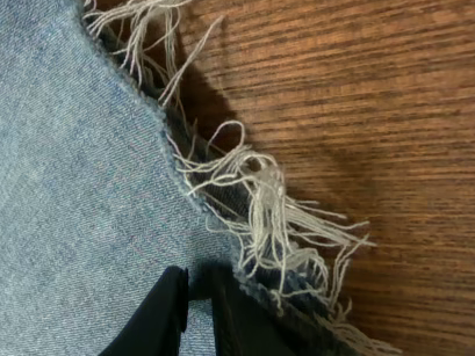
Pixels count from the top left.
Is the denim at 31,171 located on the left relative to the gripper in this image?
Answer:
Yes
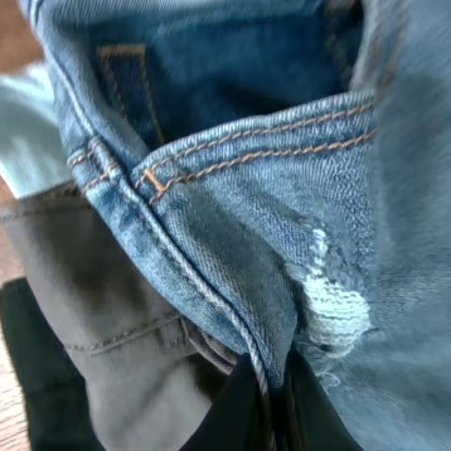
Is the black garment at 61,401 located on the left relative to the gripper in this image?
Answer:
Yes
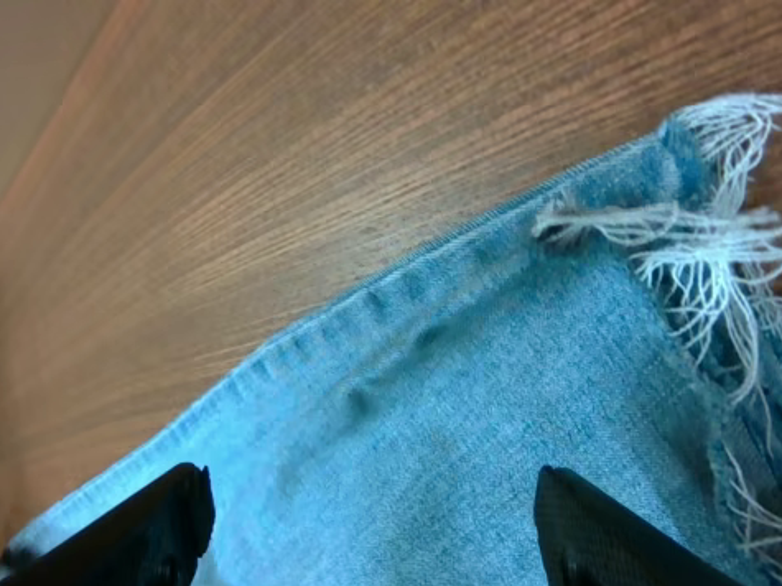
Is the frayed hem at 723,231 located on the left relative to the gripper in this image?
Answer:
No
